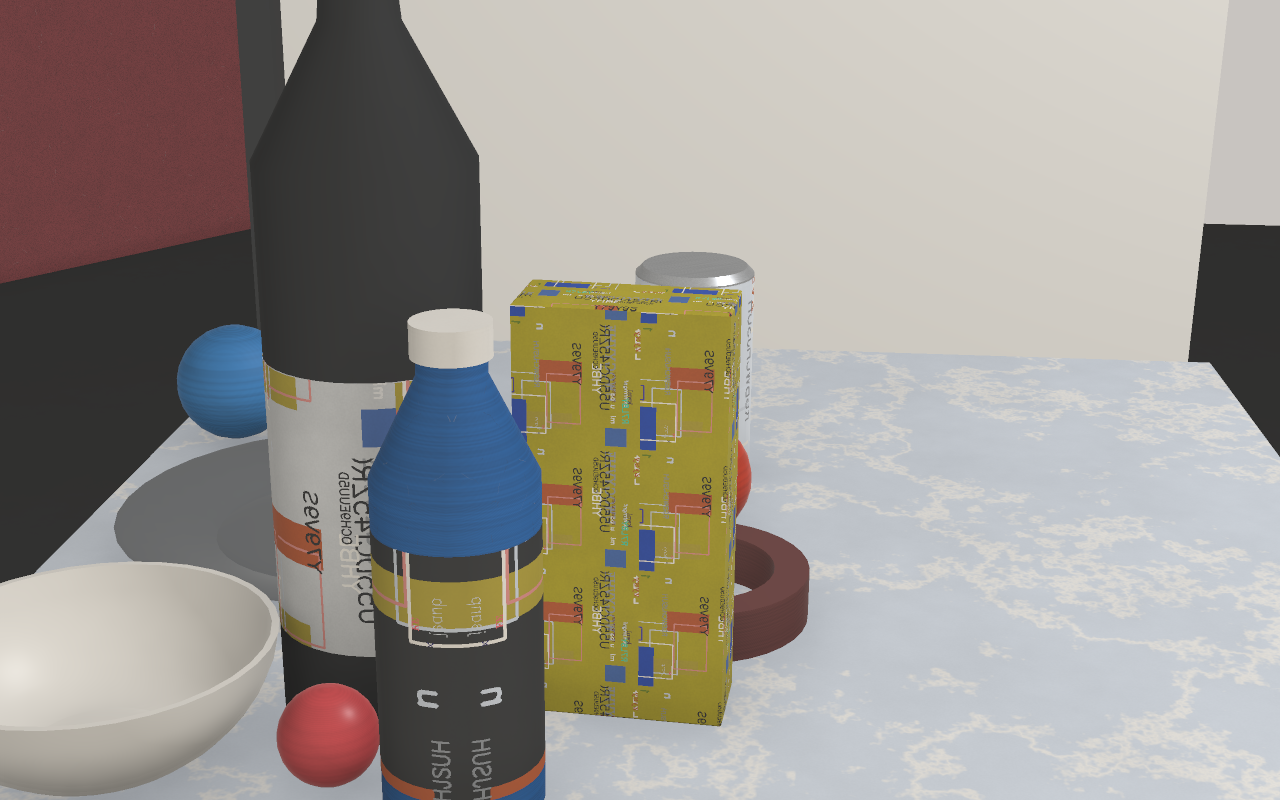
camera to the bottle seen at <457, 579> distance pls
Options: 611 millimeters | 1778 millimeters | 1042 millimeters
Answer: 611 millimeters
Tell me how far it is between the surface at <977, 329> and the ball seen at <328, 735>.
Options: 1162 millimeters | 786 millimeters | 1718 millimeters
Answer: 786 millimeters
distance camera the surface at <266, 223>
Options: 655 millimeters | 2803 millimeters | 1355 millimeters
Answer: 655 millimeters
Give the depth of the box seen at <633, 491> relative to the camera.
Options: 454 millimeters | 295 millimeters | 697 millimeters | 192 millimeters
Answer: 697 millimeters
